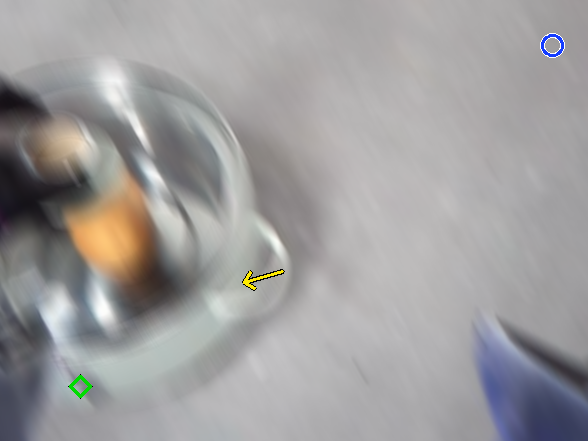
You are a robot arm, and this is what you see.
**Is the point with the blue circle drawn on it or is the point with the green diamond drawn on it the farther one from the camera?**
the point with the blue circle drawn on it

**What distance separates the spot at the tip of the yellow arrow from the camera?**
43.4 cm

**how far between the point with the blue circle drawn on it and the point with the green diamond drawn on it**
58.1 cm

